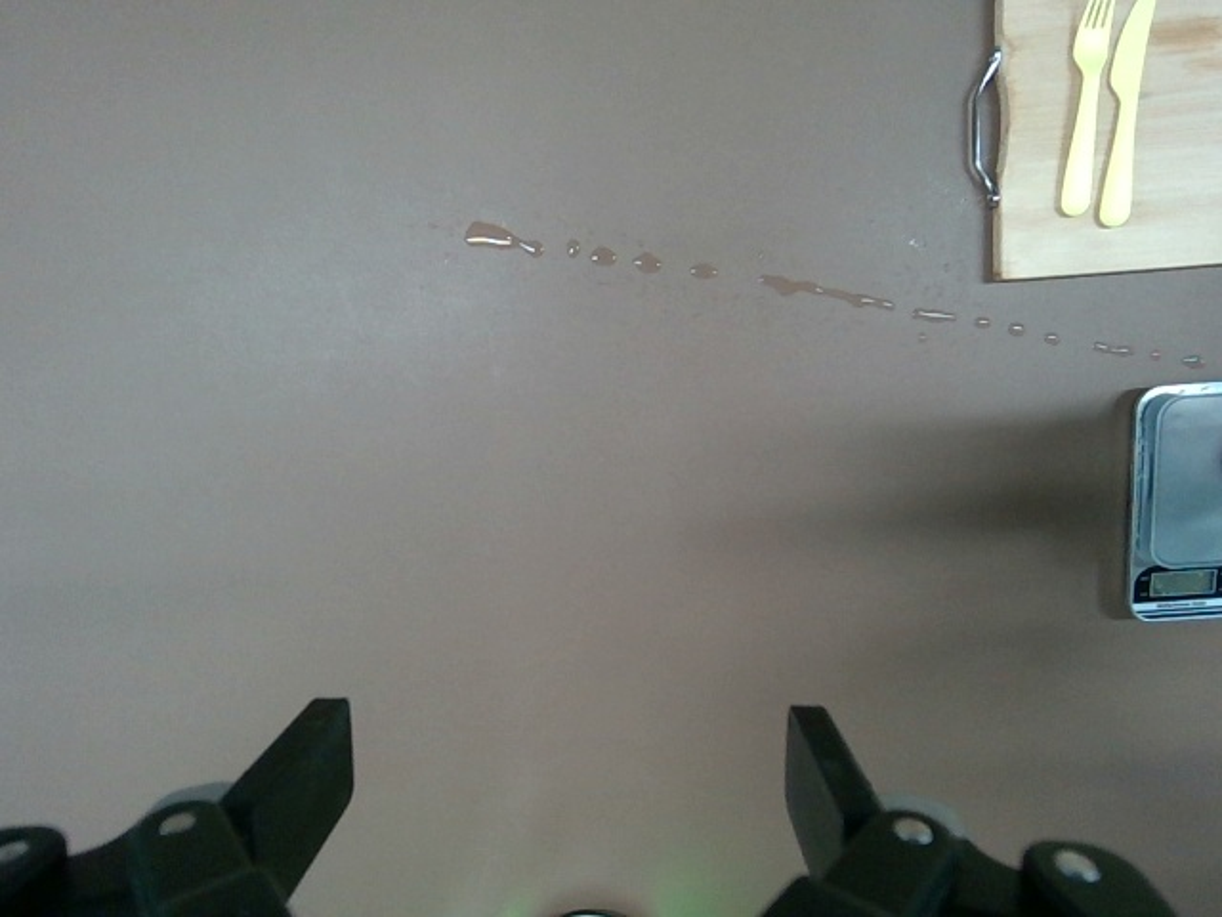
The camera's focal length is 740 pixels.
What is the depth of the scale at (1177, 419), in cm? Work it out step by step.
True span ≈ 20.3 cm
Edge pixels: (1174, 386), (1174, 619)
Span in the image = 619 - 386 = 233 px
Distance = focal length × true span / span in the image = 740 × 20.3 / 233 = 64.5 cm
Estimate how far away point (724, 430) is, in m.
0.631
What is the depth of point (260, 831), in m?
0.115
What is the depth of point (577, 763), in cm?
68.4
